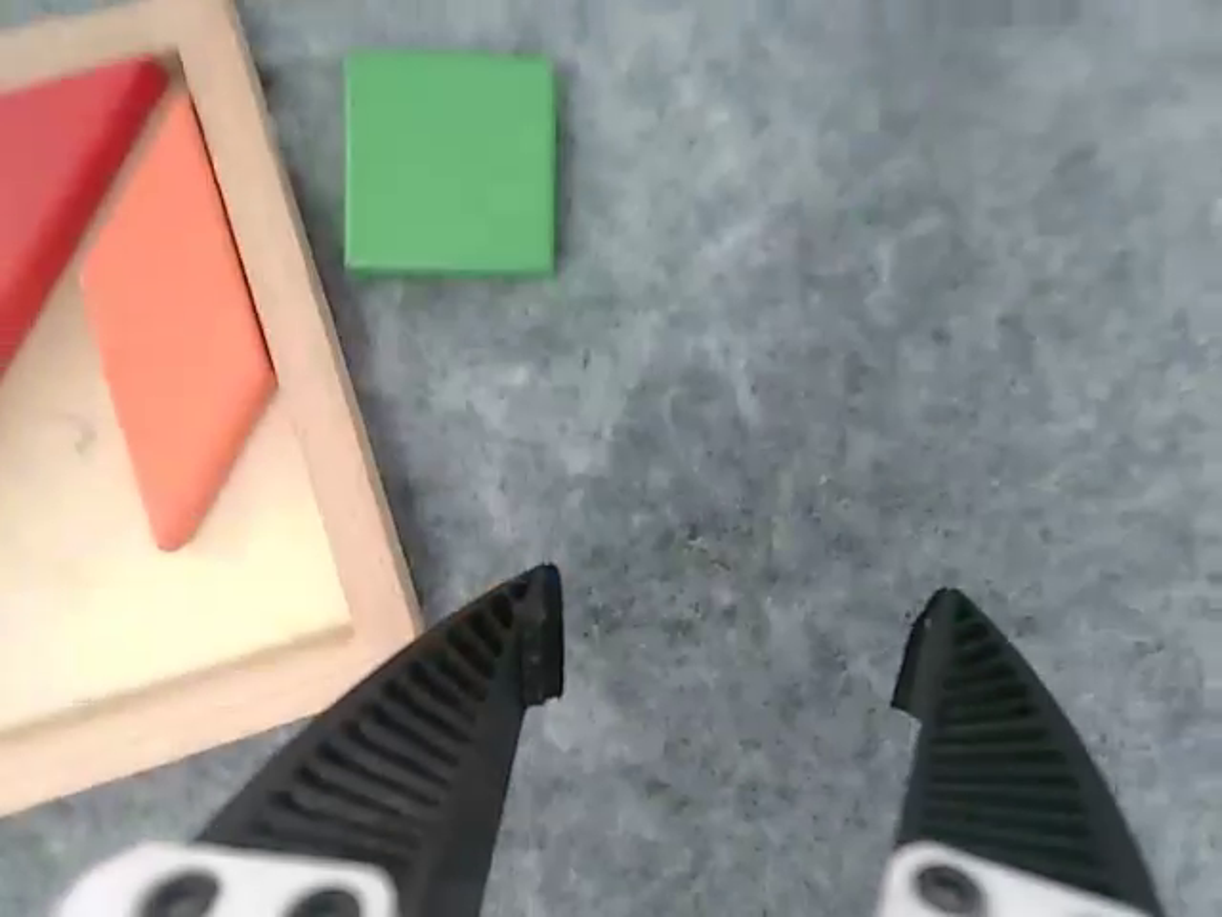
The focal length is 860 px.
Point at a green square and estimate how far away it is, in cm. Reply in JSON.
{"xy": [451, 165], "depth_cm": 14.7}
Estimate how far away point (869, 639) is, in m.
0.159
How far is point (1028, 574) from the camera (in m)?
0.162
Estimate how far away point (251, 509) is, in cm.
15.0
